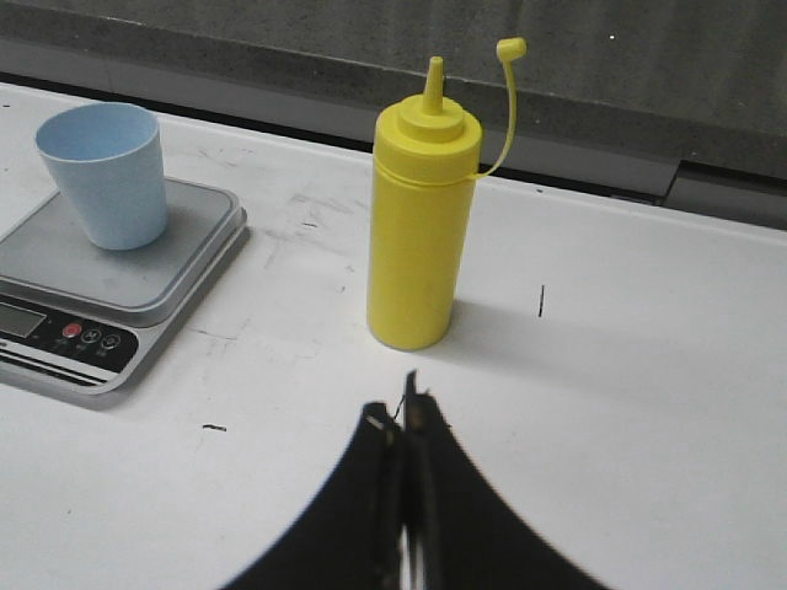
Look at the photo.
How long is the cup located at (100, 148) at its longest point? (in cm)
Around 10.0 centimeters long.

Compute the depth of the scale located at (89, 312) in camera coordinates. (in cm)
Looks like 41.1 centimeters.

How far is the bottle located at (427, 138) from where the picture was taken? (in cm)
32.9 centimeters or so.

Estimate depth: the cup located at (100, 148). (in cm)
Maybe 43.2 centimeters.

